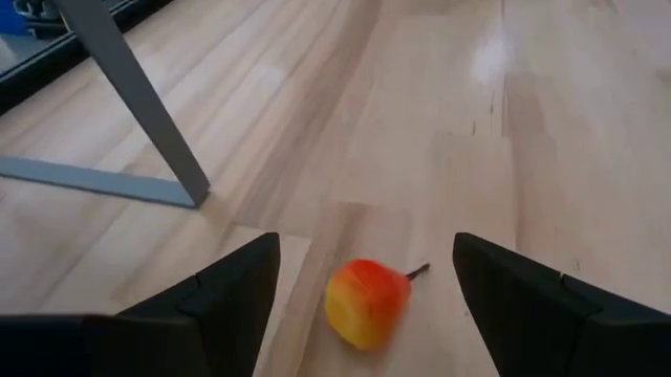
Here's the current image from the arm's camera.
Exercise: find the lateral displacement from the fingertips to the grey stand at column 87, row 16. Measure in cm. Use a full sentence. Taken left-right from the claw, the grey stand is located 9.5 centimetres to the left.
Should the arm shift up or down, in the image from its camera, to be aimed at the grey stand? Use a full sentence. For the fingers to point right at the grey stand, the wrist-cam view says move up.
What's the forward offset of the grey stand from the fingertips along the tool axis? Measure in cm. Use a full sentence. The axial distance from the jaws to the grey stand is 2.9 centimetres.
